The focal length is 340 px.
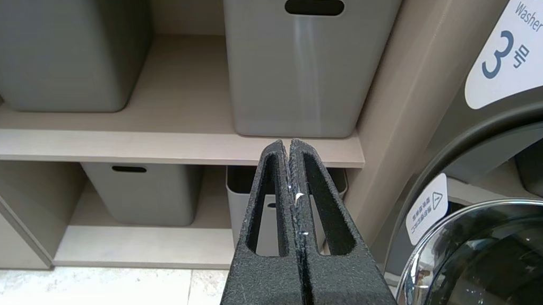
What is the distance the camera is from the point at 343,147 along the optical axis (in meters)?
0.66

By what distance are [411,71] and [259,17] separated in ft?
0.71

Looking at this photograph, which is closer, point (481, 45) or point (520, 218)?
point (520, 218)

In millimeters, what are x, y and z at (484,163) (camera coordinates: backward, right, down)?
(-326, 199, 10)

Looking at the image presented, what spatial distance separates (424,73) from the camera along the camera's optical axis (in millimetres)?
440

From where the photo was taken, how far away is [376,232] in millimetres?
690

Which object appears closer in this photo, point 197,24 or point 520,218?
point 520,218

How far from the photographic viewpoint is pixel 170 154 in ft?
2.04

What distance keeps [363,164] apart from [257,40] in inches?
11.64

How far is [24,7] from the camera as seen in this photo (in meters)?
0.51

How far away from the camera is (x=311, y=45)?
51.2cm

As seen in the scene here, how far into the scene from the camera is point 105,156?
0.61 metres

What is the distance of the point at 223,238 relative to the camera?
0.95m

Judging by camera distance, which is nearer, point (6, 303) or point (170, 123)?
point (170, 123)

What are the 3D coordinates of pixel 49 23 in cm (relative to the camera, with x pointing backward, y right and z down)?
(-53.2, -35.0, -20.3)

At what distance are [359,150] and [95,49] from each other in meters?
0.50

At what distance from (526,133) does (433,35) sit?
0.17 meters
